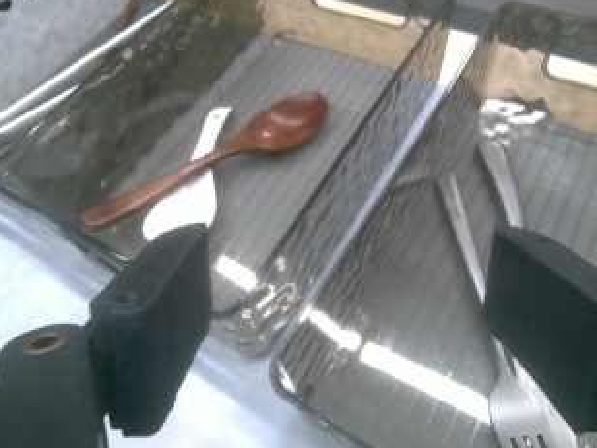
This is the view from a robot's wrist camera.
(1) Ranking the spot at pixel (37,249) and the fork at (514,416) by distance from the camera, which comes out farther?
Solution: the spot at pixel (37,249)
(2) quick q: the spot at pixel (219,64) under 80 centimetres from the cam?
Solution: yes
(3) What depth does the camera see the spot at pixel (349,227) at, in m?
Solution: 0.267 metres
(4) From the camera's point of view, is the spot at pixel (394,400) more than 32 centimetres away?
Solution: no
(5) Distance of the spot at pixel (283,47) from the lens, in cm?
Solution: 36.8 centimetres
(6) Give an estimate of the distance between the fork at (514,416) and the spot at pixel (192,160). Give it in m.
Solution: 0.238 metres
